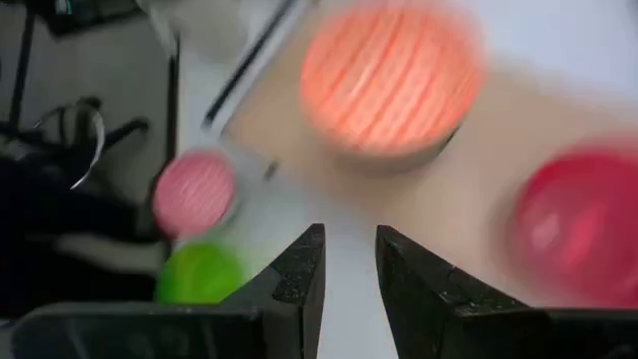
Q: How much farther away does point (223, 51) sit than point (413, 322)?
A: 24.2 cm
B: 6.3 cm
C: 12.3 cm
D: 47.7 cm
A: D
Q: What distance is point (332, 180) from the camera at?
A: 16.1 cm
B: 8.0 cm
C: 32.6 cm
A: C
Q: How much distance separates the camera from point (497, 78)?
A: 15.6 cm
B: 31.8 cm
A: B
Q: What distance separates point (83, 132) from the camera?
A: 261.5 cm
B: 152.7 cm
A: B
